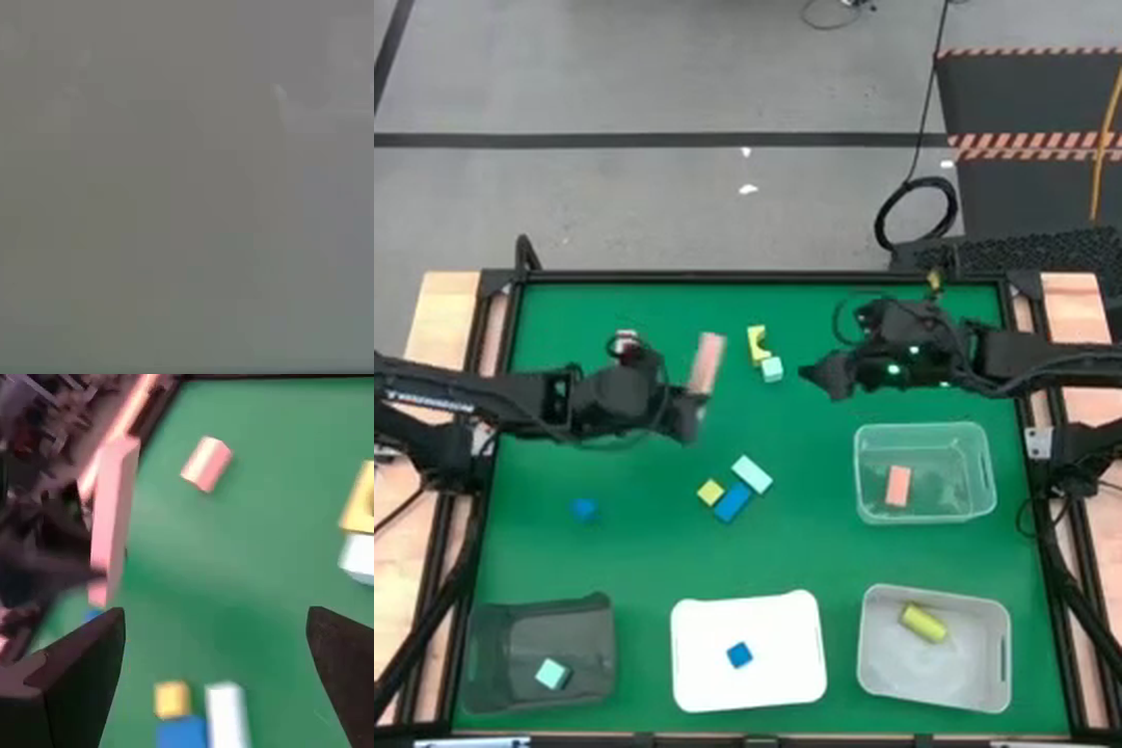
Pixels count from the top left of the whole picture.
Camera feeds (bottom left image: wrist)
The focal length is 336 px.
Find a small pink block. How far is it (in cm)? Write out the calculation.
Pixel: (204, 462)
Edges: (194, 484), (221, 441)
Size in pixels = sqrt((221 - 194)^2 + (484 - 441)^2) = 51 px
Physical size: about 6.2 cm
Depth = focal length * physical size / size in pixels = 336 * 6.2 / 51 = 40.8 cm
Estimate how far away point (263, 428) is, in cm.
40.7
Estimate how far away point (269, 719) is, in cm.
27.5
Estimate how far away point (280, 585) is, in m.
0.31
